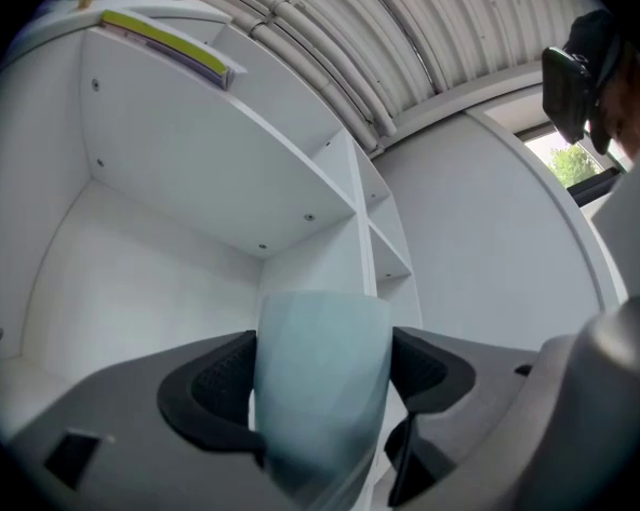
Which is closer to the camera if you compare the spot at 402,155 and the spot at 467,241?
The nearer one is the spot at 467,241.

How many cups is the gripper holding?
Just one

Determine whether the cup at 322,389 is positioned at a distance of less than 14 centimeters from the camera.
yes

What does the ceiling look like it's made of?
Corrugated metal, painted white

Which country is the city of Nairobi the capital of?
Kenya

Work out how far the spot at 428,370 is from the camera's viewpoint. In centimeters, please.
Around 6.0 centimeters.

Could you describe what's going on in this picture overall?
A gripper with black-padded jaws holds a pale blue-green cup in front of a white shelving unit with mostly empty compartments. A flat item with a yellow-green edge lies on top of the shelves, and pipes run along a ridged ceiling. At the right, part of a person wearing something dark on their head is visible near a window with greenery outside.

